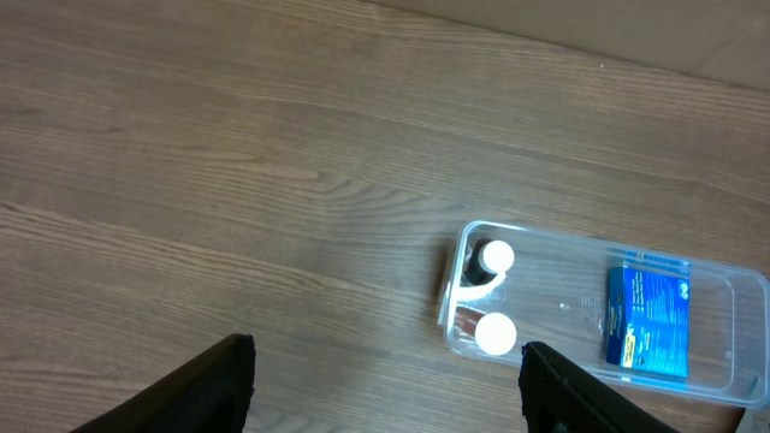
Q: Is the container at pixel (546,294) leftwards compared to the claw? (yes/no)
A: no
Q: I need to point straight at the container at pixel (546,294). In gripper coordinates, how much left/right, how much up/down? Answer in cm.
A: right 19.6 cm; down 22.3 cm
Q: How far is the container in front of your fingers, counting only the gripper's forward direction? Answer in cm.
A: ~31.9 cm
